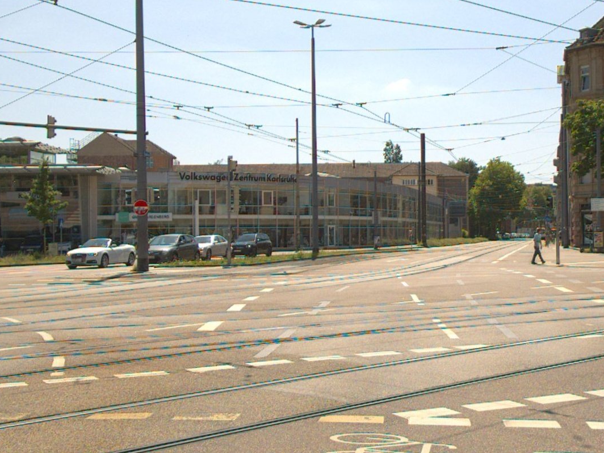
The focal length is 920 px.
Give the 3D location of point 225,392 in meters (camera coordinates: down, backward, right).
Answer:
(1.43, -8.39, -0.69)

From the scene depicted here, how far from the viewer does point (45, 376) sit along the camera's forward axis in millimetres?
9588

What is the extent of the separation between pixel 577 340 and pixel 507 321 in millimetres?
2847

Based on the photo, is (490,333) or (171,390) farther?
(490,333)

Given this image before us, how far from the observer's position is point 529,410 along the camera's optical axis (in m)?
7.31

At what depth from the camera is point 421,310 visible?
16.9 metres

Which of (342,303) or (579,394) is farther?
(342,303)

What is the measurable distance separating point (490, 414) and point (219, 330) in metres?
7.27

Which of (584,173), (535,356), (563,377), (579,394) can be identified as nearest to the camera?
(579,394)

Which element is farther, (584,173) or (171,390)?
(584,173)

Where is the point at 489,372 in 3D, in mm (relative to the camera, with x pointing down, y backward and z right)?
(1418, -9275, 1919)

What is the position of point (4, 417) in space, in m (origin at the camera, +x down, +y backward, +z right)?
(1.42, -7.37, -2.32)

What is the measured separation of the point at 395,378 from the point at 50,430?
3.39 m

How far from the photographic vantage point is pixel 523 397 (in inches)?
313

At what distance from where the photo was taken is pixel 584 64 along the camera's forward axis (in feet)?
236

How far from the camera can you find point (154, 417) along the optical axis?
723 cm

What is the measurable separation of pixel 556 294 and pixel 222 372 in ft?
41.1

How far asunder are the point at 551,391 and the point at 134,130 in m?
30.8

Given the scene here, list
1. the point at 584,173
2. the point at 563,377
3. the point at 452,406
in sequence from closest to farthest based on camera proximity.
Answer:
the point at 452,406
the point at 563,377
the point at 584,173

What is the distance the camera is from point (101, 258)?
43.8 metres

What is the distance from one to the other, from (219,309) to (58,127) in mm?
22584

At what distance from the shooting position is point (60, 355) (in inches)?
448

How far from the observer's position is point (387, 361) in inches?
400
